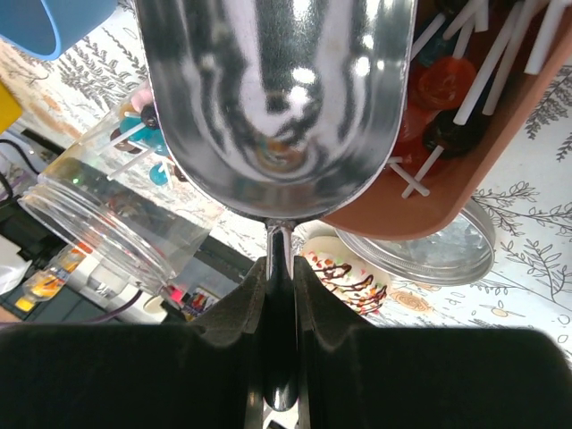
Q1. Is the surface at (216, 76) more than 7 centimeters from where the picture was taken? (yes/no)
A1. yes

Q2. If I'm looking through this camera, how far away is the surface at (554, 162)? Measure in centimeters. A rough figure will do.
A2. 12 centimeters

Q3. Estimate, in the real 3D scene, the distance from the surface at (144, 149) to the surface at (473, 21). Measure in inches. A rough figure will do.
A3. 6 inches

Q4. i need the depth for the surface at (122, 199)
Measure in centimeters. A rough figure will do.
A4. 17 centimeters

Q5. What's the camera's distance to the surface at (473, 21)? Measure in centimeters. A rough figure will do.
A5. 9 centimeters

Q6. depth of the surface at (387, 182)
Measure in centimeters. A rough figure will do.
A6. 15 centimeters

